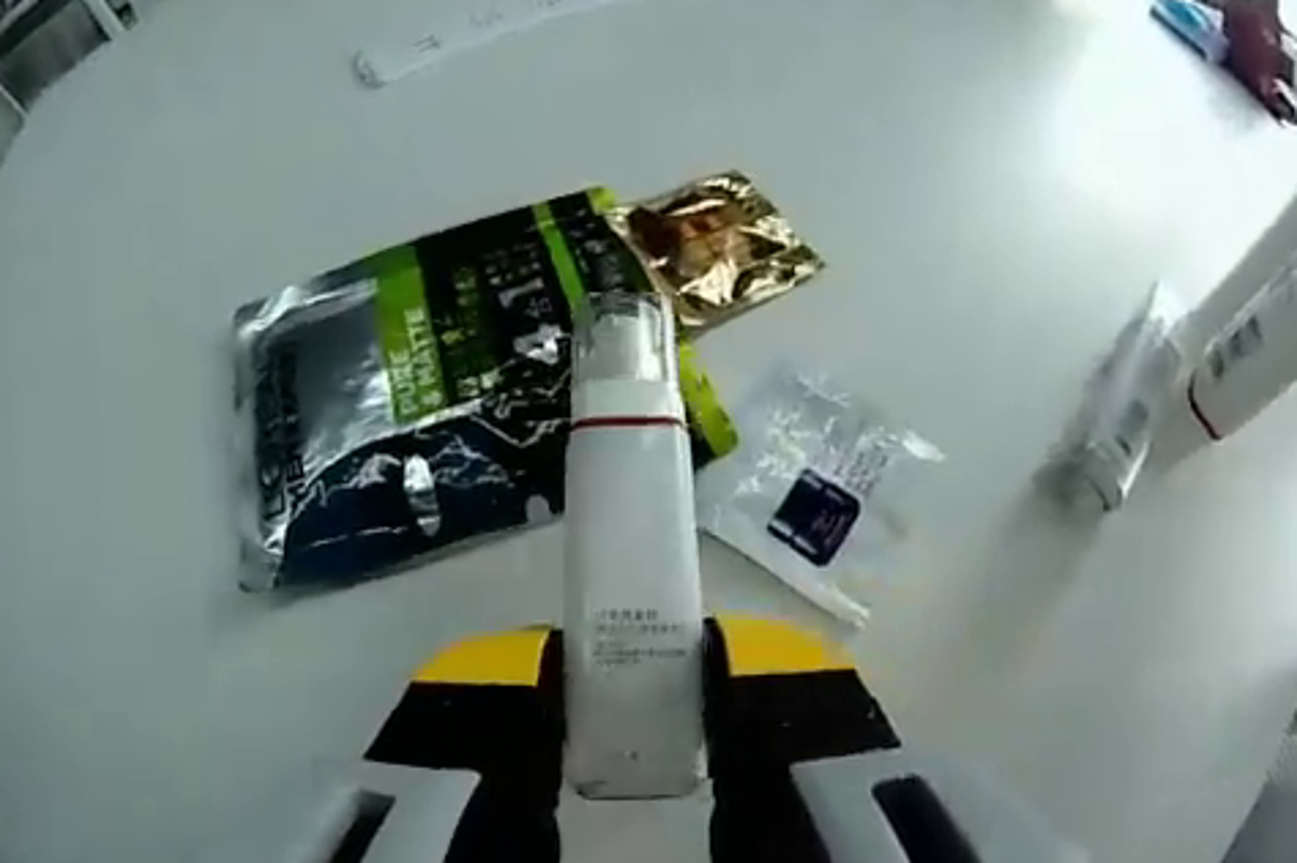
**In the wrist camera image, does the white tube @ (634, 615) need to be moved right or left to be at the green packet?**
left

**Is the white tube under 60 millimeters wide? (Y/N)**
Y

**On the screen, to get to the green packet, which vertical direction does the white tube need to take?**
up

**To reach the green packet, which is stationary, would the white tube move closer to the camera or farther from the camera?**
farther

